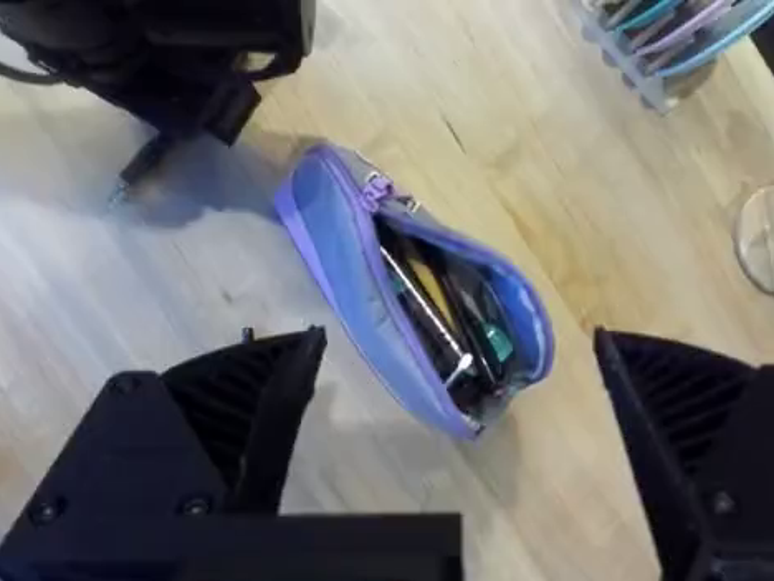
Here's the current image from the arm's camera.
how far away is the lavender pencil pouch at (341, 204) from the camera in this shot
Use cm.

36.5 centimetres.

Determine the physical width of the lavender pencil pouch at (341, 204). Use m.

0.097 metres.

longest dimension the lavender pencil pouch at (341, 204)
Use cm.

21.0 centimetres.

